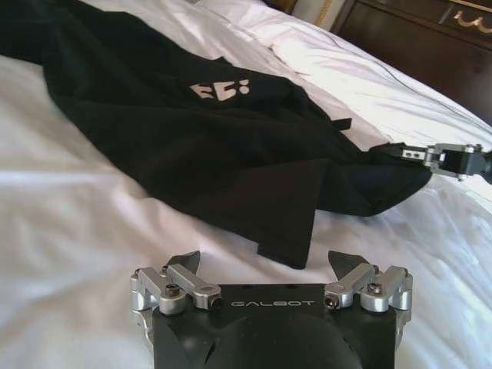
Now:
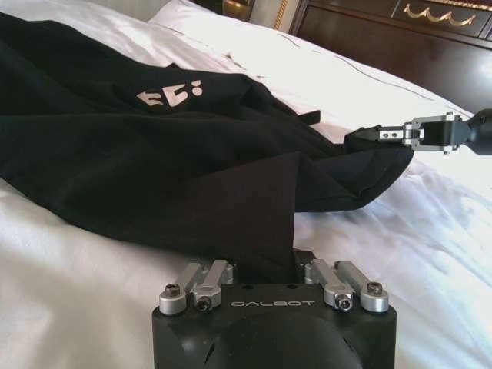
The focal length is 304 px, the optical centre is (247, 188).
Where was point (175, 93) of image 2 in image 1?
[225, 89]
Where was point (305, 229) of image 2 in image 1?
[324, 223]
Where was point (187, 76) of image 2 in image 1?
[236, 74]
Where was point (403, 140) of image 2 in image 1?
[423, 161]
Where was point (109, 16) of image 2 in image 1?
[165, 0]
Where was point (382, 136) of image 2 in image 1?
[405, 154]
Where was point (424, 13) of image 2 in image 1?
[475, 22]
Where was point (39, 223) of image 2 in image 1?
[131, 192]
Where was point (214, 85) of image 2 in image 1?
[260, 86]
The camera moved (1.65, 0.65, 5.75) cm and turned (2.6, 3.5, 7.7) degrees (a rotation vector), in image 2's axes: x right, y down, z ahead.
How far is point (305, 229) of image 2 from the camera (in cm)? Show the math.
Same point in image 1: (324, 223)
Lens distortion: small
With the camera's turn undone = (324, 223) rotated by (-2.6, -3.5, -7.7) degrees = (310, 227)
Parallax in x = 310 - 305 = 5 px, too small to triangulate
Depth by eye ≈ 28.0 cm
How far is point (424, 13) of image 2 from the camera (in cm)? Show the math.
Same point in image 1: (475, 22)
Lens distortion: small
With the camera's turn undone = (475, 22) rotated by (-2.6, -3.5, -7.7) degrees = (421, 20)
Parallax in y = 20 - 13 = 7 px, too small to triangulate
Depth by eye ≈ 145.4 cm
